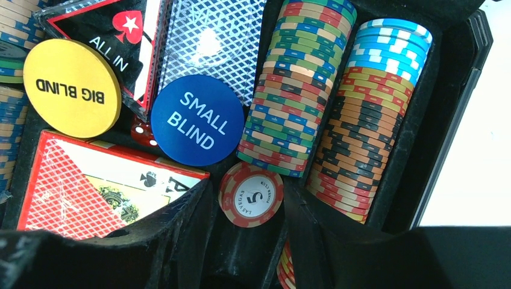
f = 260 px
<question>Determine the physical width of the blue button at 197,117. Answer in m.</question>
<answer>0.048m.</answer>
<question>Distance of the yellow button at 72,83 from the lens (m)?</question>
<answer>0.123m.</answer>
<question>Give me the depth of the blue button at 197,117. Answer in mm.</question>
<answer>137mm.</answer>
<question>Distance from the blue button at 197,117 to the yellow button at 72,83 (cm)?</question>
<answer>6.1cm.</answer>
